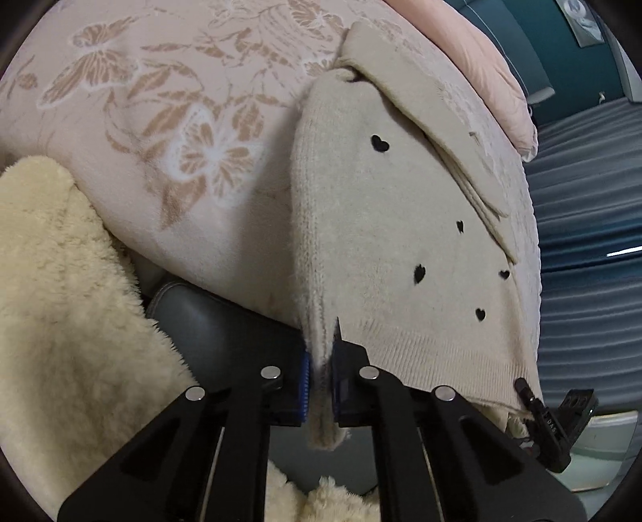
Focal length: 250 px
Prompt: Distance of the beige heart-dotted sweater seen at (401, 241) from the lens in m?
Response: 0.210 meters.

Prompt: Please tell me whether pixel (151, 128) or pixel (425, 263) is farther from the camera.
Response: Pixel (425, 263).

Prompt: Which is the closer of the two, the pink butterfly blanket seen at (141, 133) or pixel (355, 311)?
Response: The pink butterfly blanket seen at (141, 133).

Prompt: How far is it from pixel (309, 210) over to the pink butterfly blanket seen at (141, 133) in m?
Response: 0.118 meters.

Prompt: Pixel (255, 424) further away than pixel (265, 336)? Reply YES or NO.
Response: NO.

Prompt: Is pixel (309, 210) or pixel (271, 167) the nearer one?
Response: Pixel (309, 210).

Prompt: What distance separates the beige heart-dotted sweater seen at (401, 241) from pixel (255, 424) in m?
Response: 0.190 meters.

